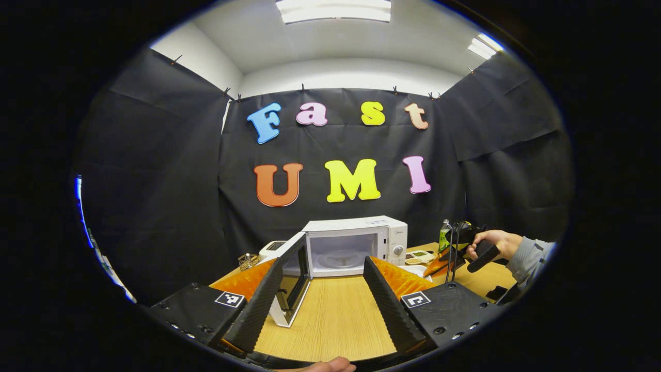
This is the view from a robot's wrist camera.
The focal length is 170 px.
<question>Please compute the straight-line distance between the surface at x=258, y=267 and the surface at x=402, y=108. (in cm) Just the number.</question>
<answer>138.6</answer>
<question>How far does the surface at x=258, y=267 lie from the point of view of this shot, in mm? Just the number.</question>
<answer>115</answer>
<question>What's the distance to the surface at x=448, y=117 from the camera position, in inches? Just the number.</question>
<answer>38.2</answer>
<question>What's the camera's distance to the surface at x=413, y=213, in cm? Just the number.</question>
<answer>94.4</answer>
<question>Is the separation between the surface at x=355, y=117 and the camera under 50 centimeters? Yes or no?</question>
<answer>no</answer>
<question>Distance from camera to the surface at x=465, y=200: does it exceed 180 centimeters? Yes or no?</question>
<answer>no</answer>
